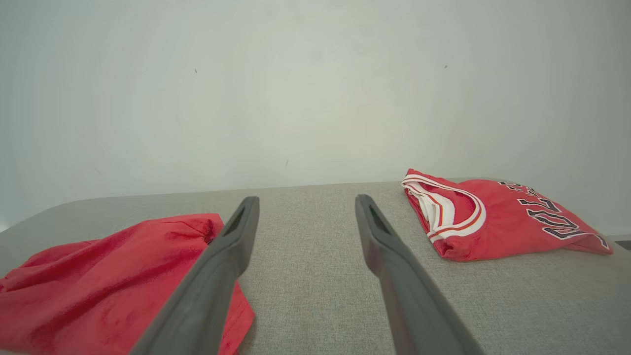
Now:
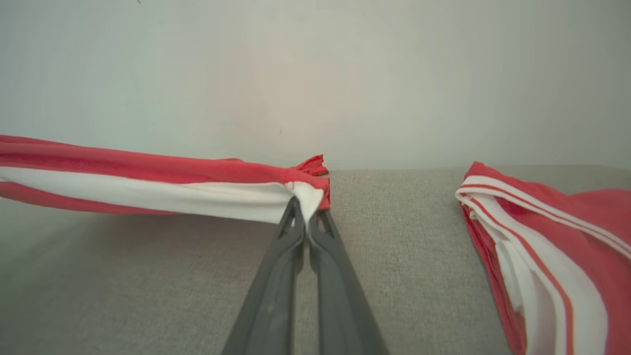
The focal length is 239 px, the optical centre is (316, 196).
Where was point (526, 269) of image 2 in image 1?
[429, 204]
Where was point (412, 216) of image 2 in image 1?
[381, 197]
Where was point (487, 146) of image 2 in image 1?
[423, 171]
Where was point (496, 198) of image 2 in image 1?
[418, 182]
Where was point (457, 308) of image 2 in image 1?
[404, 225]
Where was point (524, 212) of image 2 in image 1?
[432, 187]
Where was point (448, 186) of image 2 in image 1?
[399, 185]
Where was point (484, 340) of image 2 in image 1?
[415, 233]
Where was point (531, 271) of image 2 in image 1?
[431, 204]
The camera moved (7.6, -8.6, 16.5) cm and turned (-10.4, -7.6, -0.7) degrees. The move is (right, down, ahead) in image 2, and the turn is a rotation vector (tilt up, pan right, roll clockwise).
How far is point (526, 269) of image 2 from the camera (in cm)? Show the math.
Same point in image 1: (429, 204)
Lens distortion: too large to triangulate
Depth ≈ 13.4 cm
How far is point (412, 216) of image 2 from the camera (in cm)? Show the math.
Same point in image 1: (381, 197)
Lens distortion: small
Corrected for the turn = (381, 197) rotated by (10.4, 7.6, 0.7) degrees = (418, 153)
Shift in y = 153 − 216 = -63 px
Pixels from centre = 153 − 196 = -43 px
Depth = (focal length × move down − pixels from centre × move ahead) ÷ shift = (239 × (-8.6) − (-43) × 16.5) ÷ (-63) = (-2055.4 − (-709.5)) ÷ (-63) = -1345.9 ÷ (-63) = 21.4 cm
